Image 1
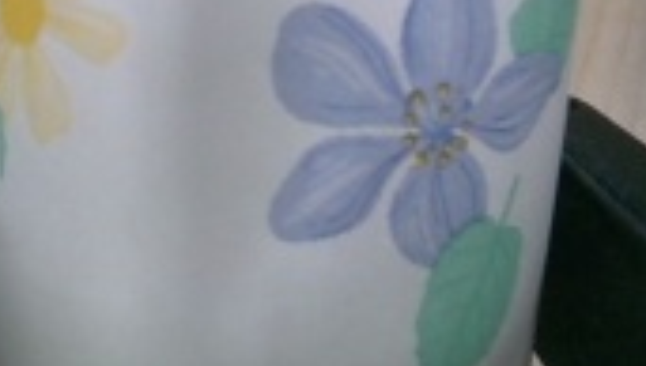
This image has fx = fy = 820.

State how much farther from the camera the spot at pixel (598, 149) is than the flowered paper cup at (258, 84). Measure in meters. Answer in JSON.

{"answer_m": 0.029}

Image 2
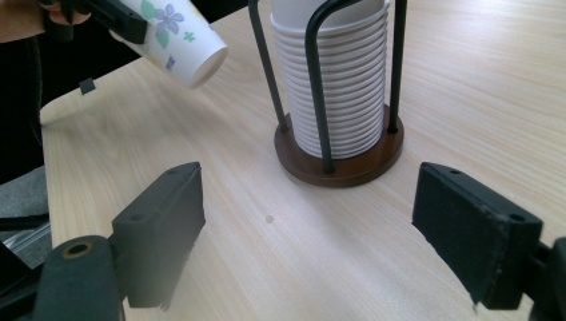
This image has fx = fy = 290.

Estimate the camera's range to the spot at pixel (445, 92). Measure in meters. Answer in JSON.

{"answer_m": 0.267}

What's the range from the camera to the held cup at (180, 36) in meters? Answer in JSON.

{"answer_m": 0.232}

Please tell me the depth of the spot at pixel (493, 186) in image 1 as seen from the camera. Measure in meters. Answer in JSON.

{"answer_m": 0.061}

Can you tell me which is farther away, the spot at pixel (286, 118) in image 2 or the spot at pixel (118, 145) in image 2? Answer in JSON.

{"answer": "spot at pixel (118, 145) in image 2"}

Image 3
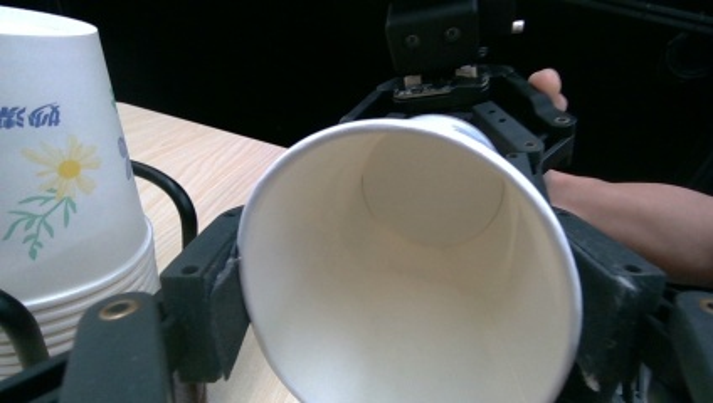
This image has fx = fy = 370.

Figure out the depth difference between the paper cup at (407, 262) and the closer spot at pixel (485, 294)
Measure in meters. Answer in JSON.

{"answer_m": 0.023}

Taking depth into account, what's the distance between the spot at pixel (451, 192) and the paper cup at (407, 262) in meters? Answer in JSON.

{"answer_m": 0.026}

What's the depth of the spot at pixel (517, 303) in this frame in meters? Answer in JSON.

{"answer_m": 0.079}

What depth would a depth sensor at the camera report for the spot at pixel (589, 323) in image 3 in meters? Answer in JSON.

{"answer_m": 0.064}

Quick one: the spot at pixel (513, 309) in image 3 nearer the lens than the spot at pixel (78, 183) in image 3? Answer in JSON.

{"answer": true}

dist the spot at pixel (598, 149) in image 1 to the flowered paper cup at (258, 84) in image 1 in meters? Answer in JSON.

{"answer_m": 0.041}

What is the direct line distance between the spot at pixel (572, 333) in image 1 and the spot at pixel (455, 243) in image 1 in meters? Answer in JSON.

{"answer_m": 0.026}

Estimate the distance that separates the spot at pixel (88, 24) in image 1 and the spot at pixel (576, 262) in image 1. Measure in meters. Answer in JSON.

{"answer_m": 0.049}

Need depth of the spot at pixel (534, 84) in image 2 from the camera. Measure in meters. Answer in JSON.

{"answer_m": 0.250}

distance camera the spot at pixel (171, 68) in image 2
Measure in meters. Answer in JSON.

{"answer_m": 0.245}

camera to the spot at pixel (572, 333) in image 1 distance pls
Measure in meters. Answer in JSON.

{"answer_m": 0.081}

